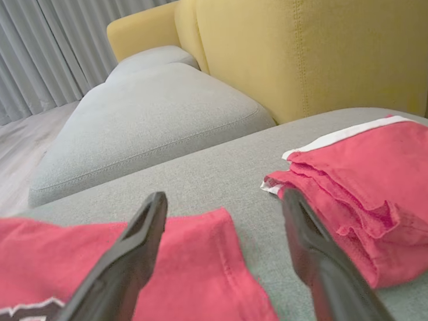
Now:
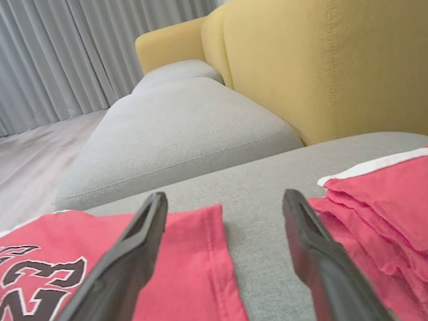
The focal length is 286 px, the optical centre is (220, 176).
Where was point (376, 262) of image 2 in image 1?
[332, 225]
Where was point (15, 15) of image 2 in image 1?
out of view
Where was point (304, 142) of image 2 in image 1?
[276, 121]
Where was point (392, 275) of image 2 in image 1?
[346, 236]
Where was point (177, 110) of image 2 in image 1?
[150, 97]
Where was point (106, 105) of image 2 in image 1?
[80, 96]
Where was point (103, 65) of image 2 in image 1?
[75, 54]
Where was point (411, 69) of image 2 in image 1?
[376, 45]
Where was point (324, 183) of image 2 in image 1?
[287, 156]
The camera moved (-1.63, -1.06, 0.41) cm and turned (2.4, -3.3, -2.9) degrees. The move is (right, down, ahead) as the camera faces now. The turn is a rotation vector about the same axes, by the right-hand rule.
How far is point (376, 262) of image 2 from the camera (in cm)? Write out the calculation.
Match in image 1: (332, 225)
Lens distortion: small
Without the rotation = (332, 225) rotated by (-2.4, 3.3, 2.9) degrees = (349, 245)
Shift in x = 349 - 376 = -27 px
Pixels from centre = 349 - 220 = 129 px
Depth = (focal length * move right - pixels from centre * move ahead) / shift = (286 * (-1.63) - 129 * 0.41) / (-27) = (-466.18 - 52.89) / (-27) = -519.07 / (-27) = 19.2 cm
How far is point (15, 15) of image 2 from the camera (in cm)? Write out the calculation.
Match in image 1: out of view, so can't triangulate
Depth by eye ~ 300.4 cm
